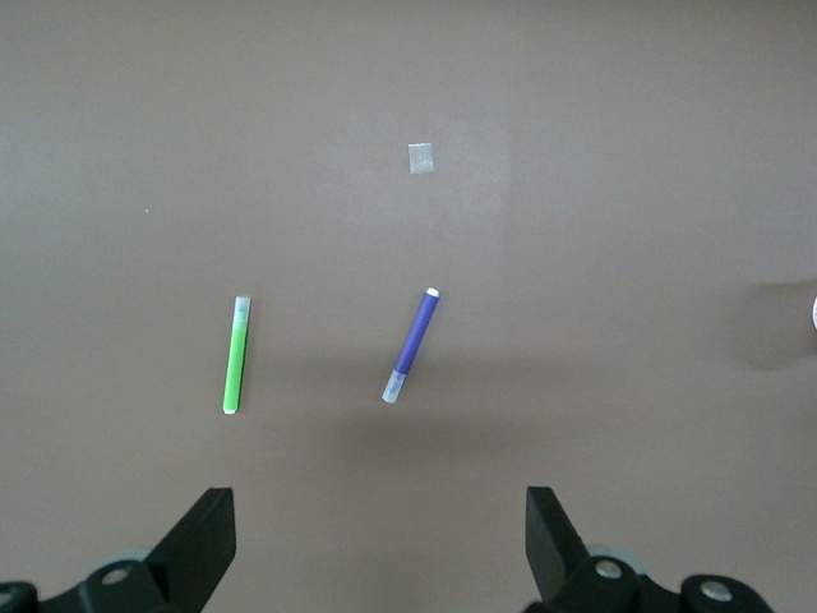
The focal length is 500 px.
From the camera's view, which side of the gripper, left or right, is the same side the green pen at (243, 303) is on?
left
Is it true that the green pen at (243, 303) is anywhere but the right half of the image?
yes
